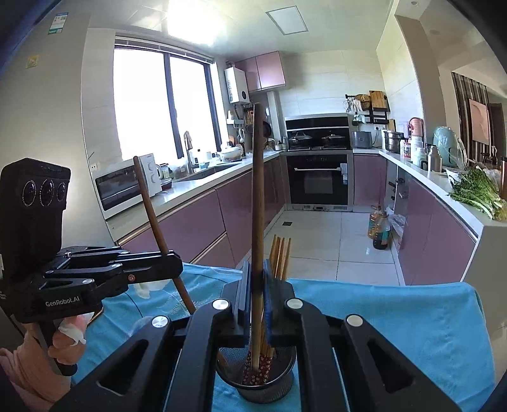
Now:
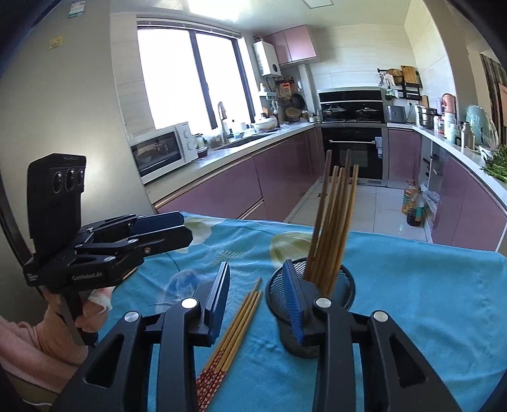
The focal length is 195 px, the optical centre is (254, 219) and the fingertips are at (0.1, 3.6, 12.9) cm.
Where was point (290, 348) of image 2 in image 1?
[245, 395]
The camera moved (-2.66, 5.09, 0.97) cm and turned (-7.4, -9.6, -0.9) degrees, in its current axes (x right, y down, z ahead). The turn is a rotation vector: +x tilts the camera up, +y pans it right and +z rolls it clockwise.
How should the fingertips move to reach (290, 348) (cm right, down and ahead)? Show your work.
Same point in image 1: (245, 395)
Lens distortion: too large to triangulate
Depth ≈ 19.1 cm
Right of the camera ≈ 4.2 cm
Down from the camera ≈ 15.2 cm
From the fingertips = (right, down, depth) - fingertips = (4.2, 15.2, 19.1) - (0.1, 3.6, 12.9) = (4.1, 11.6, 6.2) cm
Between the fingers? no
